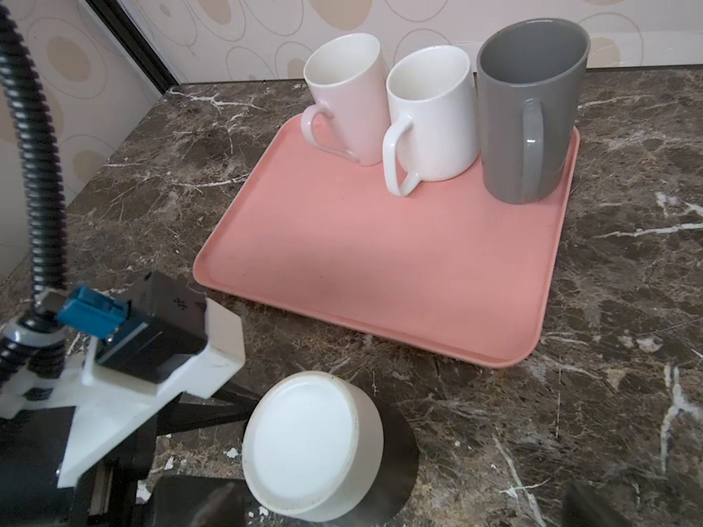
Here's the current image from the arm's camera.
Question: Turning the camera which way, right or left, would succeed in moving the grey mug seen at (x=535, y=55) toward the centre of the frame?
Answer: right

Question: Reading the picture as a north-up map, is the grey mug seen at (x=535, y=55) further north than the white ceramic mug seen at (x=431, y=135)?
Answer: yes

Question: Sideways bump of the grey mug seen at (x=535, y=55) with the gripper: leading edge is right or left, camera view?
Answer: right

